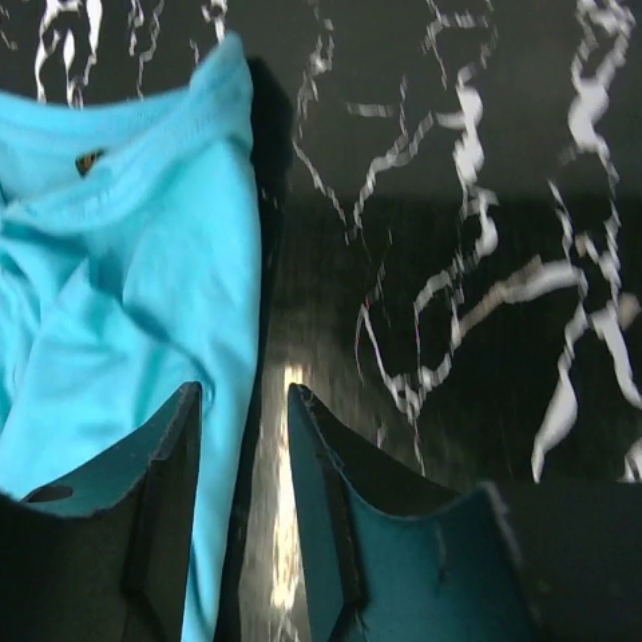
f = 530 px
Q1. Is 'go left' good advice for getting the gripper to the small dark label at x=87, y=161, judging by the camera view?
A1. yes

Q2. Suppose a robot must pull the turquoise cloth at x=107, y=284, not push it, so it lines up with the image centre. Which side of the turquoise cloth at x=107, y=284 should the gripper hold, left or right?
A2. right

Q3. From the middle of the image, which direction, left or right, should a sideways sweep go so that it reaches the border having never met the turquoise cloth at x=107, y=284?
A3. right

